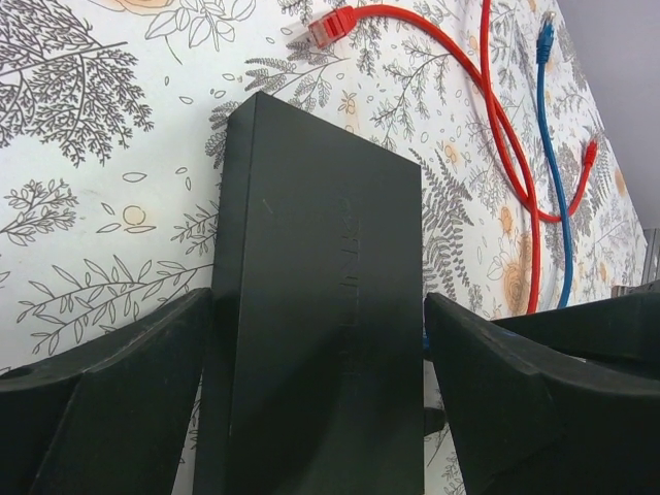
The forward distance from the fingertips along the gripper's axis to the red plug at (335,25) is 5 in.
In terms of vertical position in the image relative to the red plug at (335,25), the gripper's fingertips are further down.
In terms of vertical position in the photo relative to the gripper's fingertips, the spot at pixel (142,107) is further up.
